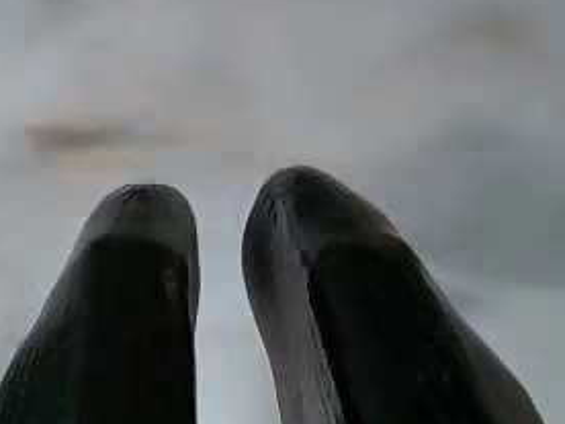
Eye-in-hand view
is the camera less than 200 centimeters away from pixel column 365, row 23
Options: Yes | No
Yes

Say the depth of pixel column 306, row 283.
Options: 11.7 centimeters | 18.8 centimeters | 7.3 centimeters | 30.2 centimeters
7.3 centimeters

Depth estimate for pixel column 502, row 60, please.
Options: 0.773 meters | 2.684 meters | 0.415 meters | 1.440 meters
0.773 meters

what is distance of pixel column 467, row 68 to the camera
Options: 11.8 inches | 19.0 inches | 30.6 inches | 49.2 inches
30.6 inches

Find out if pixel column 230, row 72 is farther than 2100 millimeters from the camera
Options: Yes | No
No

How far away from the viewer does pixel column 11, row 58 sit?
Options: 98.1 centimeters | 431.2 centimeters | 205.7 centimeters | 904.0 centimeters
98.1 centimeters

